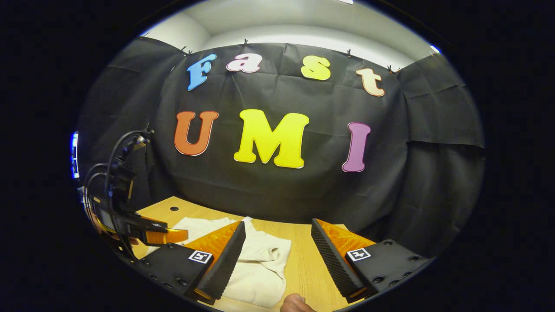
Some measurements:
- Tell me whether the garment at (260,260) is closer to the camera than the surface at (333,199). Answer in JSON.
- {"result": true}
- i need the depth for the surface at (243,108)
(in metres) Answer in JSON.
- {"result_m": 0.69}
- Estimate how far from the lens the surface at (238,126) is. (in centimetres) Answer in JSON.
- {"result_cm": 69}
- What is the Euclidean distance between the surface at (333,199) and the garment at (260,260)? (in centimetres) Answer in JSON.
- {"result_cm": 53}
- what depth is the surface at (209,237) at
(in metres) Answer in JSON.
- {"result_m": 0.10}
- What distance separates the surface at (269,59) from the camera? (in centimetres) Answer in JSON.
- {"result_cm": 67}
